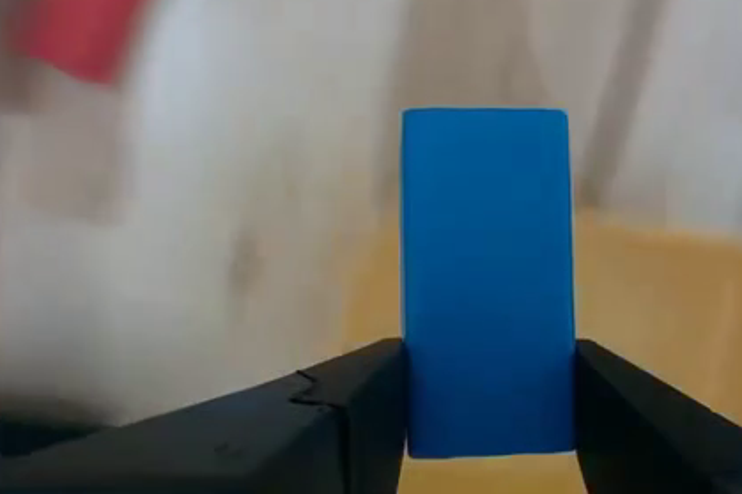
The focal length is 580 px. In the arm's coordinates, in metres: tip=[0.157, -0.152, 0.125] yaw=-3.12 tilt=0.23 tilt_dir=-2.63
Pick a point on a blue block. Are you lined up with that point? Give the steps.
Blue block: pixel (484, 264)
Where the gripper would land: (485, 370)
Gap right in the picture ≈ -0.001 m
Gap up in the picture ≈ 0.021 m
Picture right, in the arm's axes = (cos(yaw), sin(yaw)) = (cos(-3.12), sin(-3.12)) = (-1.000, -0.022)
Picture up, in the arm's axes = (-sin(yaw), cos(yaw)) = (0.022, -1.000)
Move = gap right · picture right + gap up · picture up = -0.001 · (-1.000, -0.022) + 0.021 · (0.022, -1.000) = (0.001, -0.021) m
Target = tip + move = (0.157, -0.152) + (0.001, -0.021) = (0.158, -0.173) m
Length of the move = √(0.001² + (-0.021)²) = 0.021 m
Lined up (within 0.02 m)? 0.021 ≥ 0.02, so no
